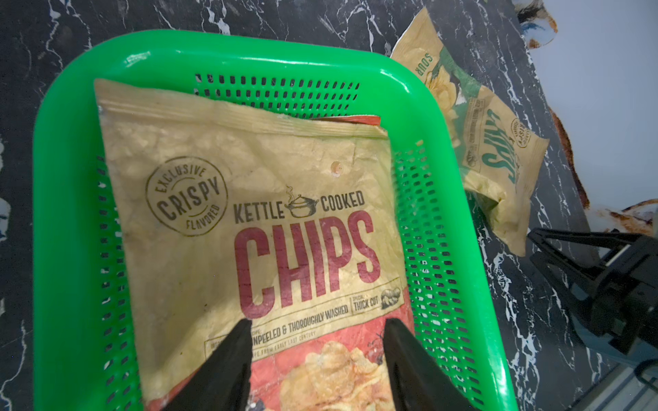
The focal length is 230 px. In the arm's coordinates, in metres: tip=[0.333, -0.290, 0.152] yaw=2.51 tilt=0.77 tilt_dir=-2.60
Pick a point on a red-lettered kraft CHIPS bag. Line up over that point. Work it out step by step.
Red-lettered kraft CHIPS bag: pixel (254, 196)
Where the gripper would land: (288, 302)
Error right in the picture ≈ -0.026 m
Error up in the picture ≈ 0.066 m
Picture right, in the arm's axes = (cos(yaw), sin(yaw)) = (cos(2.51), sin(2.51)) = (-0.807, 0.590)
Picture up, in the arm's axes = (-sin(yaw), cos(yaw)) = (-0.590, -0.807)
Move = error right · picture right + error up · picture up = -0.026 · (-0.807, 0.590) + 0.066 · (-0.590, -0.807) = (-0.018, -0.069) m
Target = tip + move = (0.333, -0.290) + (-0.018, -0.069) = (0.315, -0.359) m
Distance to move = √((-0.018)² + (-0.069)²) = 0.071 m
Already lined up (within 0.02 m)? 0.071 ≥ 0.02, so no
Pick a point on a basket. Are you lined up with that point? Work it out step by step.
Basket: pixel (85, 361)
Where the gripper would land: (288, 302)
Error right in the picture ≈ -0.097 m
Error up in the picture ≈ -0.016 m
Picture right, in the arm's axes = (cos(yaw), sin(yaw)) = (cos(2.51), sin(2.51)) = (-0.807, 0.590)
Picture up, in the arm's axes = (-sin(yaw), cos(yaw)) = (-0.590, -0.807)
Move = error right · picture right + error up · picture up = -0.097 · (-0.807, 0.590) + (-0.016) · (-0.590, -0.807) = (0.088, -0.044) m
Target = tip + move = (0.333, -0.290) + (0.088, -0.044) = (0.421, -0.334) m
Distance to move = √(0.088² + (-0.044)²) = 0.098 m
Lined up (within 0.02 m)? 0.098 ≥ 0.02, so no
